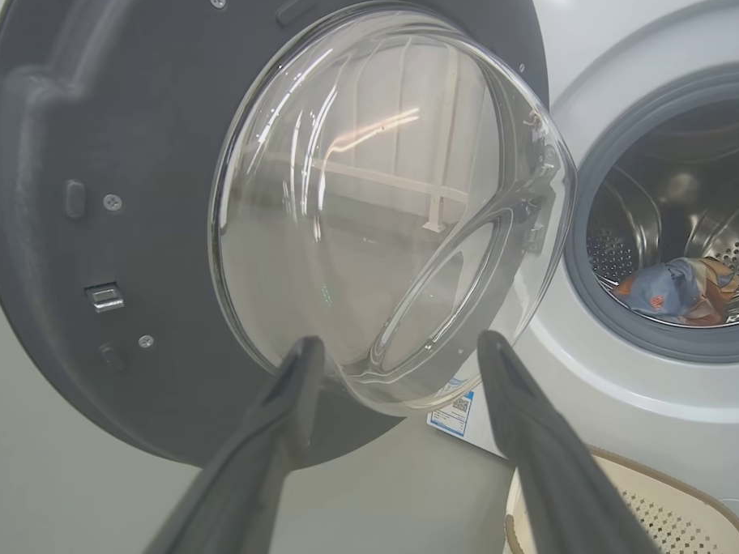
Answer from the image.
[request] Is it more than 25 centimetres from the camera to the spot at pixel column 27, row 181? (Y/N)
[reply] N
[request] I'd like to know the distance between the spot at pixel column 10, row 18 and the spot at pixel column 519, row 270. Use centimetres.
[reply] Close to 34.9 centimetres.
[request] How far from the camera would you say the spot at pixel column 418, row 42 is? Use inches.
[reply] The spot at pixel column 418, row 42 sits about 9.8 inches away.
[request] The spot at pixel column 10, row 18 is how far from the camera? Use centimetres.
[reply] I'd say 17.3 centimetres.
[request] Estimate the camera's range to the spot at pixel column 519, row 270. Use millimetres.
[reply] 350 millimetres or so.
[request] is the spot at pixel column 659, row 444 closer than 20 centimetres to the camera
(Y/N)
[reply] N
